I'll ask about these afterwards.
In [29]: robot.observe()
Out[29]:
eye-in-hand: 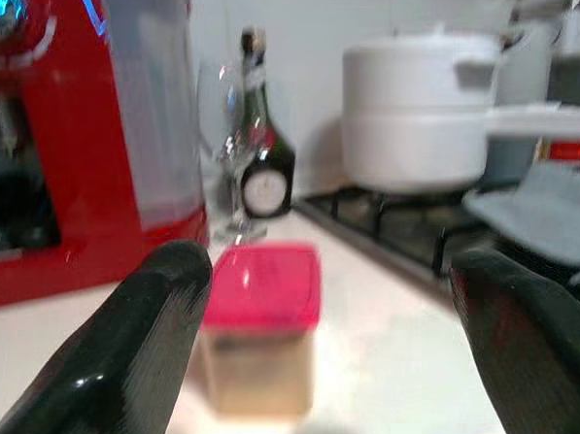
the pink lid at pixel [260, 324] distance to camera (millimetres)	185
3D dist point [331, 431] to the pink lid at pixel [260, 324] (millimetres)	73
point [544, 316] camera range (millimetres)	65
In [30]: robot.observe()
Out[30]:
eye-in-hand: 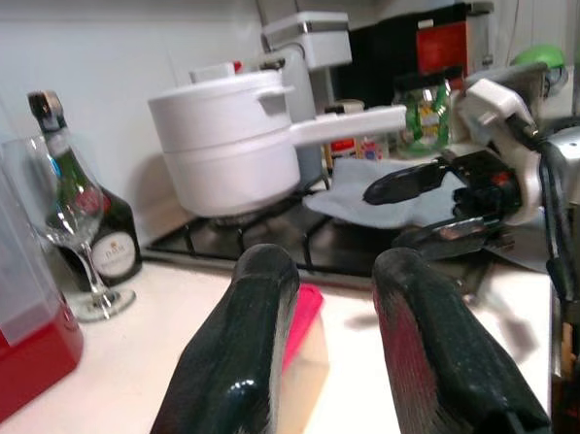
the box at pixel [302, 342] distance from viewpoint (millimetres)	230
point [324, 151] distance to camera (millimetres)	795
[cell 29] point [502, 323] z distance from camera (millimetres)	76
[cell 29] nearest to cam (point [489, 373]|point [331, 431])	point [489, 373]
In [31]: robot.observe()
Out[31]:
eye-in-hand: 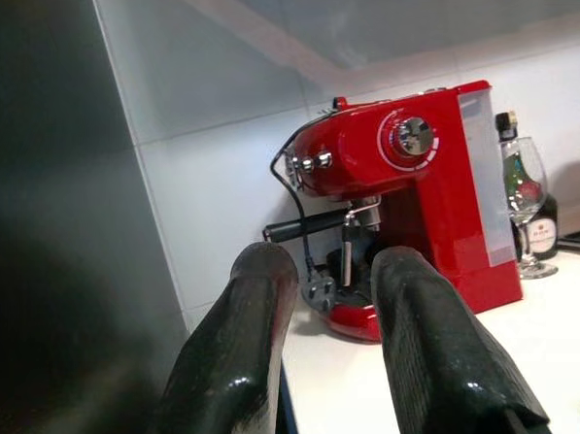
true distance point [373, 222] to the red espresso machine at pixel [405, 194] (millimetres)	69
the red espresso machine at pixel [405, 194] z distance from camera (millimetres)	502
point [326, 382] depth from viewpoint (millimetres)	416
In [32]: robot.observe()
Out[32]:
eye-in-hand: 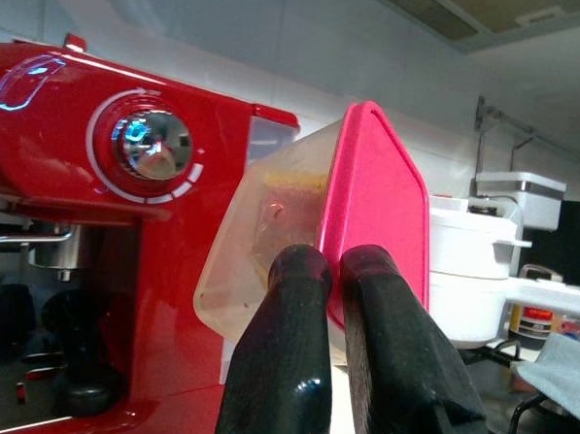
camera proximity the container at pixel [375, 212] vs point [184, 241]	container at pixel [375, 212]
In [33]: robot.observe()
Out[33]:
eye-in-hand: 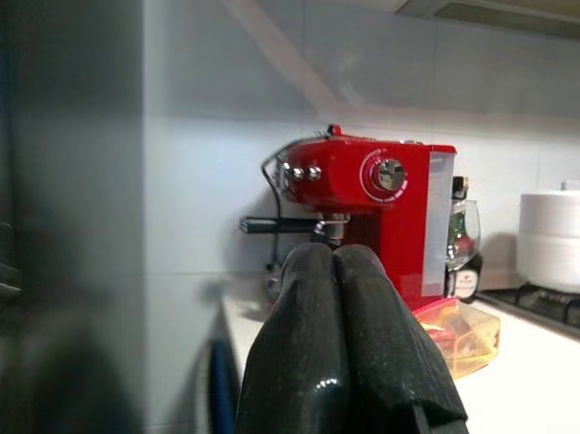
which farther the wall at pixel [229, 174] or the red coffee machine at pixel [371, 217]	wall
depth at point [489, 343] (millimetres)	452
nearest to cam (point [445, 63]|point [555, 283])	point [555, 283]
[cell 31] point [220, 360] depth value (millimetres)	60
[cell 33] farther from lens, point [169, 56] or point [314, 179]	point [169, 56]
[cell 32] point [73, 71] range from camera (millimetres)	233
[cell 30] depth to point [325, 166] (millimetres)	806
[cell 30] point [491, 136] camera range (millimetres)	275
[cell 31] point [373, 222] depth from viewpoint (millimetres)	550
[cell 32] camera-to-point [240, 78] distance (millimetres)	568
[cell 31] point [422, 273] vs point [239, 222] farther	point [239, 222]
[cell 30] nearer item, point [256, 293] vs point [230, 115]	point [256, 293]
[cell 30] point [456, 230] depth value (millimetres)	274
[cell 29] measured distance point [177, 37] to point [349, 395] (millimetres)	340
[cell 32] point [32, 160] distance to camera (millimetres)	224
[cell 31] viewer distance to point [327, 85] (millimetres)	699
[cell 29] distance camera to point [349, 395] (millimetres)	226
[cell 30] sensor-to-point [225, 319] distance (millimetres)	66
